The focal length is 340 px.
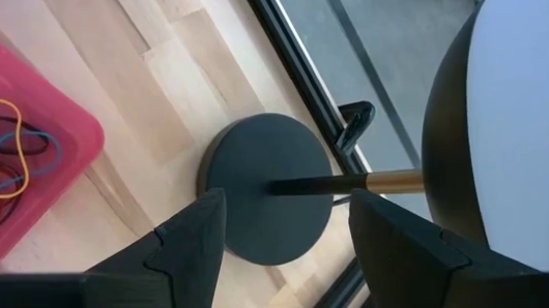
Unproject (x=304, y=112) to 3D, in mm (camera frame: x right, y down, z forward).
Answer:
(34, -50, 399)

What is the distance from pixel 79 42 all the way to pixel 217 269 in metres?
0.272

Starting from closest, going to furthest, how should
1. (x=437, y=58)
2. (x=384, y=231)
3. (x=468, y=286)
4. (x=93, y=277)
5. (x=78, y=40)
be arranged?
1. (x=93, y=277)
2. (x=468, y=286)
3. (x=384, y=231)
4. (x=78, y=40)
5. (x=437, y=58)

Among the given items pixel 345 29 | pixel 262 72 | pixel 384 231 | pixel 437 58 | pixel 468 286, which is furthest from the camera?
pixel 437 58

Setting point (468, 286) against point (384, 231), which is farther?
point (384, 231)

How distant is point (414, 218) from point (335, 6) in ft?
5.762

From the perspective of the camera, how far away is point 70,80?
274 millimetres

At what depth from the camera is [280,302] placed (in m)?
0.362

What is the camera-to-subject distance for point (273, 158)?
13.49 inches

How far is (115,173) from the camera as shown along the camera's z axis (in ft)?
0.938

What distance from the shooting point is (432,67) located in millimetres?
2040

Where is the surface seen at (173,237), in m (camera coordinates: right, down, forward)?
(-0.021, 0.018, 0.071)

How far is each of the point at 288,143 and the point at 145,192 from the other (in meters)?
0.149

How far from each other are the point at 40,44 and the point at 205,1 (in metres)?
0.159

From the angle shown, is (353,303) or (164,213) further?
(353,303)

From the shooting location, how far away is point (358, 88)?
5.512ft

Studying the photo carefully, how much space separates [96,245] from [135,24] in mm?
200

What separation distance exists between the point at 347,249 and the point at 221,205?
0.353m

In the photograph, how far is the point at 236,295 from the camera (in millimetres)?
336

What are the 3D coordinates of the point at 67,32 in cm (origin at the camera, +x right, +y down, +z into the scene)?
(-17.5, -10.3, 27.5)

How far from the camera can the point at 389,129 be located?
69.98 inches

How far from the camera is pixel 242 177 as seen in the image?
32.4 centimetres

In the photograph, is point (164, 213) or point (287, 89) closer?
point (164, 213)
